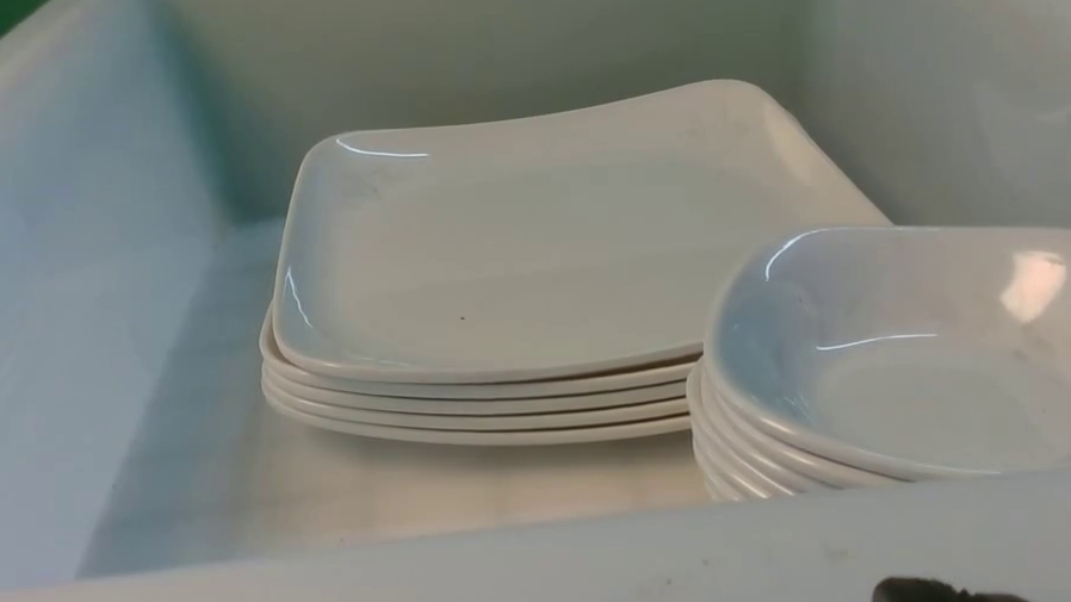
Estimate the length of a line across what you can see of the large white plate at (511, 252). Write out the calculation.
Physical span: about 23.3 cm
Opposite edges: (276, 281), (864, 196)
Span in pixels = sqrt((864 - 276)^2 + (281 - 196)^2) = 594 px
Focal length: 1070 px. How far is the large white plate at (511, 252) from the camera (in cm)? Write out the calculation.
Distance from the camera = focal length * physical span / span in pixels = 1070 * 23.3 / 594 = 42.0 cm
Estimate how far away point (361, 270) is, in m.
0.449
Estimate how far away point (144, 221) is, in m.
0.465
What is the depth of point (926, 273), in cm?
31.9
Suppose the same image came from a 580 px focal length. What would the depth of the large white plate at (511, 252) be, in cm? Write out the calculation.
Distance from the camera = focal length * physical span / span in pixels = 580 * 23.3 / 594 = 22.8 cm
